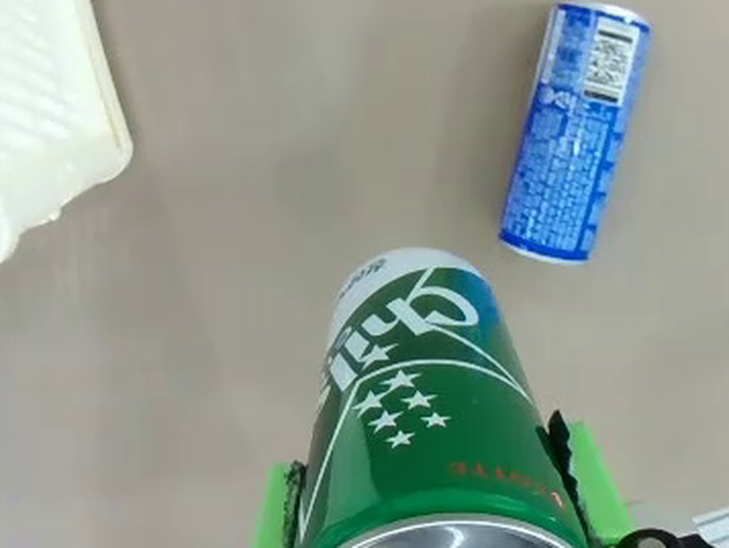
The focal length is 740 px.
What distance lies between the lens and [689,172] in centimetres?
40.6

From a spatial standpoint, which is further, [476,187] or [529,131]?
[476,187]

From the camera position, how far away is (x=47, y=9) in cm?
33.1

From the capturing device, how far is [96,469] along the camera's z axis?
0.473 m

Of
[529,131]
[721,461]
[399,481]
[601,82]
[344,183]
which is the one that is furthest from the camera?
[721,461]

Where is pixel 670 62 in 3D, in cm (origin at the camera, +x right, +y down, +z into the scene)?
(17.3, -12.1, 38.5)

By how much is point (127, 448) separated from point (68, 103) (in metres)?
0.235

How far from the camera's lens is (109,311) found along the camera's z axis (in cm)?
43.5

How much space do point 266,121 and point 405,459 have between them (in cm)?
31.2

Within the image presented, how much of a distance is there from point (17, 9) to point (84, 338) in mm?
215

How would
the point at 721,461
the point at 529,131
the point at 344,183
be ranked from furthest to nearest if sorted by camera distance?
1. the point at 721,461
2. the point at 344,183
3. the point at 529,131

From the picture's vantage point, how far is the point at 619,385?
1.479 ft

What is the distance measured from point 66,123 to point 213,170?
95 millimetres

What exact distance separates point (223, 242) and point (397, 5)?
0.164m

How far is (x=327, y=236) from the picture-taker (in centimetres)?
42.0

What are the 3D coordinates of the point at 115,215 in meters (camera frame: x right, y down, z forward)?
(-0.145, -0.034, 0.416)

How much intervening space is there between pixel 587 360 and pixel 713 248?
10.6 cm

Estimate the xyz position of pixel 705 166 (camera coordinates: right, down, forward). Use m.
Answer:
(0.201, -0.064, 0.404)

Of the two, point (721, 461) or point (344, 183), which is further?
point (721, 461)

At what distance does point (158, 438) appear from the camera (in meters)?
0.463

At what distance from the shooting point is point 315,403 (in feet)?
1.490

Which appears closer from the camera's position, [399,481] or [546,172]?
[399,481]

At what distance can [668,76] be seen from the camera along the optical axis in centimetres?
38.8
